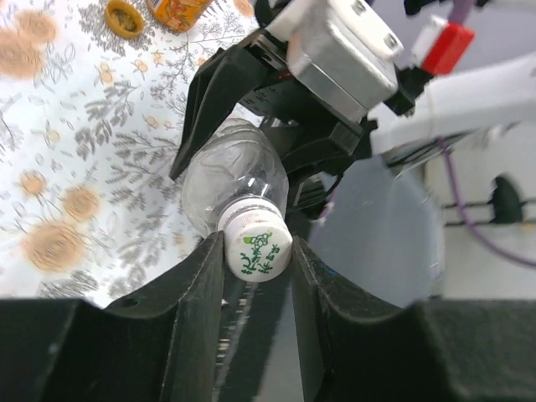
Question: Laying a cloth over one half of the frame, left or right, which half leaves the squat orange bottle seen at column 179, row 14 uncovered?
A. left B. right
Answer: B.

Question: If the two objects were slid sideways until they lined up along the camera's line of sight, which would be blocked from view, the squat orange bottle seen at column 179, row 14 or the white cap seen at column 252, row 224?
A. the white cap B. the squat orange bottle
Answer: B.

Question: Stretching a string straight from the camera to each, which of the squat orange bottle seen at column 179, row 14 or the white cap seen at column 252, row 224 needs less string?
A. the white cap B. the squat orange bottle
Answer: A.

